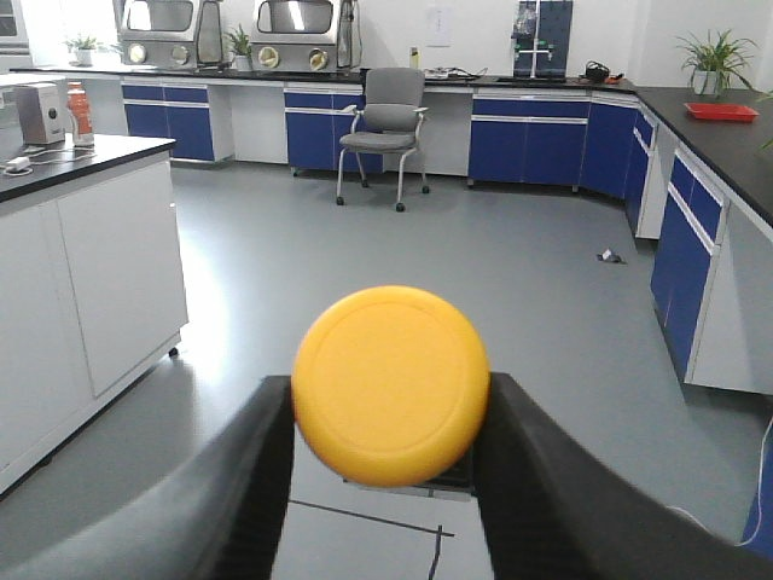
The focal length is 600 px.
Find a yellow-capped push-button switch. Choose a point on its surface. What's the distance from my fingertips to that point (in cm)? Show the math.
Where the fingertips would meet: at (385, 419), depth ≈ 12.0 cm
Yellow-capped push-button switch: at (390, 373), depth ≈ 11.1 cm
Forward = object depth - fingertip depth = 11.1 - 12.0 = -0.9 cm
Right of the fingertips ≈ 0.1 cm
Down from the fingertips ≈ -1.1 cm
Total distance = √(forward² + right² + down²) = √((-0.9)² + 0.1² + (-1.1)²) = 1.4 cm
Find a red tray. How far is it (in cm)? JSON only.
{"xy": [715, 111], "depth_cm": 257.5}
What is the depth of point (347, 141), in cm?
398.9
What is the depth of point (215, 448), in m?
0.087
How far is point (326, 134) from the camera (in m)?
4.603
